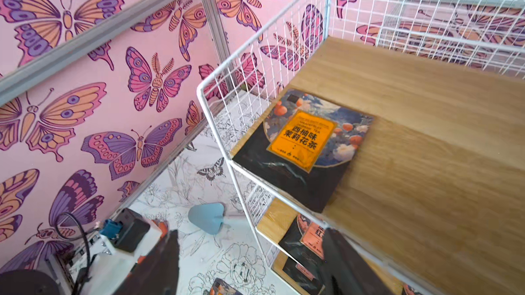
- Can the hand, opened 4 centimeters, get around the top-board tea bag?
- No
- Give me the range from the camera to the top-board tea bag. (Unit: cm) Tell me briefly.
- That's 17.4 centimeters.
